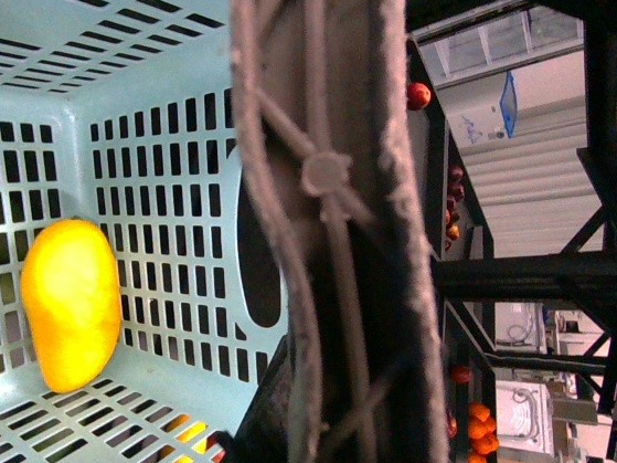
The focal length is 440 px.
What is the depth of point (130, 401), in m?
0.310
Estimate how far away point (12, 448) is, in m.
0.257
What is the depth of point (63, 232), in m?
0.291
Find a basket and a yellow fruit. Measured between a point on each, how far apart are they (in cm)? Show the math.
Basket: pixel (68, 101), depth ≈ 30.5 cm
Yellow fruit: pixel (71, 276), depth ≈ 28.8 cm
Offset across the image ≈ 12.2 cm
Depth offset = 30.5 - 28.8 = 1.7 cm
Straight-line distance = √(offset across the image² + depth offset²) = √(12.2² + 1.7²) = 12.3 cm
